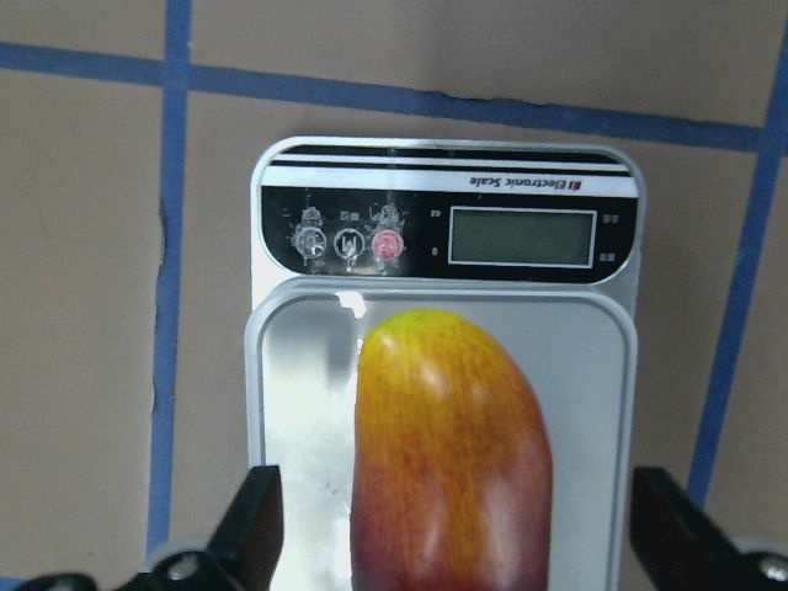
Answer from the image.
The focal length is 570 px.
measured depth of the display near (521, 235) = 22.3 centimetres
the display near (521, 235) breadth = 2.3 centimetres
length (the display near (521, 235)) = 5.6 centimetres
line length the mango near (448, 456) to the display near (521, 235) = 9.9 centimetres
